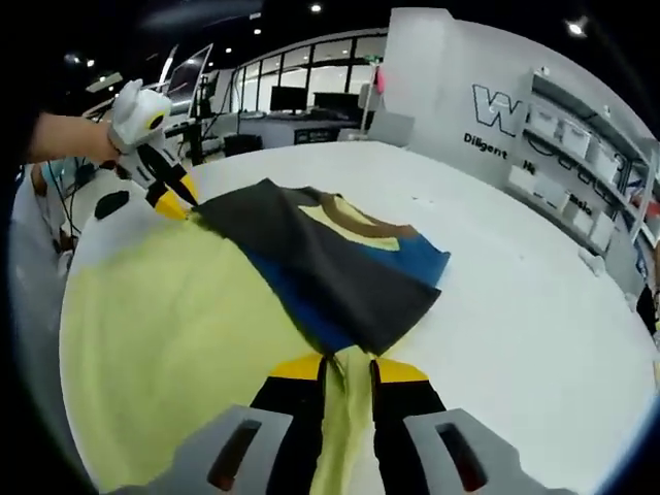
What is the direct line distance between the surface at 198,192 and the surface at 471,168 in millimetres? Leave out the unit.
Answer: 2541
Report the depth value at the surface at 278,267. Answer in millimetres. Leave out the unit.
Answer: 186
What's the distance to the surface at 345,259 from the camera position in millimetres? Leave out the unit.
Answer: 196
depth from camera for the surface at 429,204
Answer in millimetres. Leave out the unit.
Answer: 375
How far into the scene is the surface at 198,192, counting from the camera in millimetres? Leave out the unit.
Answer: 315
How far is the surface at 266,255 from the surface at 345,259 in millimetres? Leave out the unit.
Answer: 75
